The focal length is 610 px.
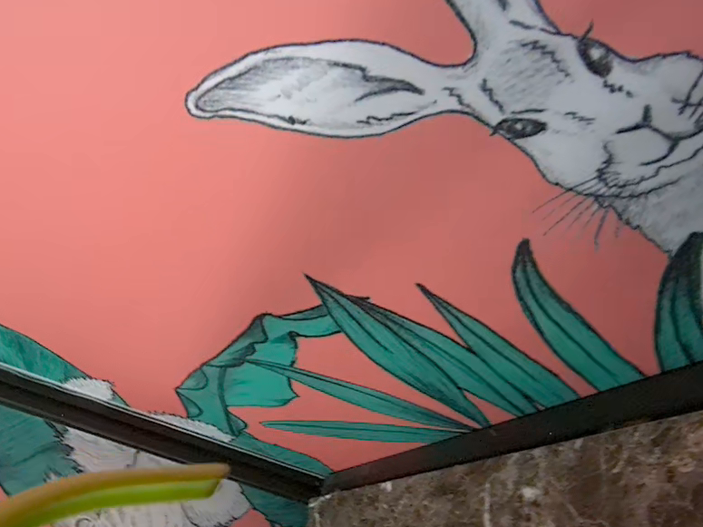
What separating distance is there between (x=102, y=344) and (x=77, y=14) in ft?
1.055

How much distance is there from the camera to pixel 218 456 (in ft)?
2.177

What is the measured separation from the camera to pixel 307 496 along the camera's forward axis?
0.701 meters

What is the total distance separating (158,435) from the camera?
2.107ft

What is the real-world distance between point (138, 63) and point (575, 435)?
34.3 centimetres

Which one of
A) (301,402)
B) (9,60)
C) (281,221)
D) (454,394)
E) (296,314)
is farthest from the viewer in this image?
(301,402)

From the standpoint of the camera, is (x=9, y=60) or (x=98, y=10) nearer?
(x=98, y=10)

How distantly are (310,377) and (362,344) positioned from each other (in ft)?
0.251

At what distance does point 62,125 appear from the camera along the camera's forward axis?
298mm

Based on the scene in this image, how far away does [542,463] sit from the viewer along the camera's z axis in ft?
1.381

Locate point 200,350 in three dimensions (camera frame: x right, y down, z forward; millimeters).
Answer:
(-122, 66, 482)

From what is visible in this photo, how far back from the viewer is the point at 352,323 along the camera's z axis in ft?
1.348

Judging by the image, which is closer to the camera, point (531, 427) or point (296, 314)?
point (296, 314)

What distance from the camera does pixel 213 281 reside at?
1.301 feet

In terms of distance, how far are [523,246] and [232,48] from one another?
166mm

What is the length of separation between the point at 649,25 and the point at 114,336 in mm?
399

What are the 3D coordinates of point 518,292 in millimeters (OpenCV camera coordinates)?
(83, 17, 363)

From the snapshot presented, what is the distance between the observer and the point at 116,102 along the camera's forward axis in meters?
0.284

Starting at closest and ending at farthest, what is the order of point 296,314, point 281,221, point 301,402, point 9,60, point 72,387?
point 9,60 → point 281,221 → point 296,314 → point 301,402 → point 72,387

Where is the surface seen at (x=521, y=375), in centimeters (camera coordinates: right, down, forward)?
(10.4, 7.1, 43.6)

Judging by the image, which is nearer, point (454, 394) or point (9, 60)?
point (9, 60)

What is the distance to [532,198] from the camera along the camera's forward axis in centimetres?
30.8

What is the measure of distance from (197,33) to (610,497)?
0.312 metres
